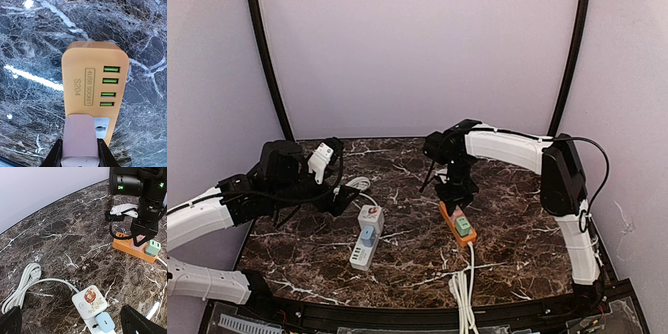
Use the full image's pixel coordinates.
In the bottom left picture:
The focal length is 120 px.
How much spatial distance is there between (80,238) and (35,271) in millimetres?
195

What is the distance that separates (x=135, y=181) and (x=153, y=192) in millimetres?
46

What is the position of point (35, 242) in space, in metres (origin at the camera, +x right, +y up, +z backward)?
(-0.175, 0.028, -0.416)

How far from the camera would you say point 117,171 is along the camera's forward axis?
0.578 ft

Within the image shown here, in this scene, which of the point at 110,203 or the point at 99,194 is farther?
the point at 99,194

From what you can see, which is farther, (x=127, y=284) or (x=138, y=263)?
(x=138, y=263)

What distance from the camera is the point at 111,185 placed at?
21.3cm

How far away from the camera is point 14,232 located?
455 millimetres

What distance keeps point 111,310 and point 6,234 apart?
510 mm

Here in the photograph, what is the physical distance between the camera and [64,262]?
0.368 meters

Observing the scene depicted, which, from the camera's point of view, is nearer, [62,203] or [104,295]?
[104,295]

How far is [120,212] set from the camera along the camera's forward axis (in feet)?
0.889

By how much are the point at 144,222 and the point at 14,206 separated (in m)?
0.516

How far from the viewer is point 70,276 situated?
342 millimetres

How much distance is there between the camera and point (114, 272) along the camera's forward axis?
0.346m

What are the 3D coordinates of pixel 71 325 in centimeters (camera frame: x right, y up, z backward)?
(-2.6, -19.1, -26.1)

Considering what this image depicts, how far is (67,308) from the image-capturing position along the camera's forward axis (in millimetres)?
288
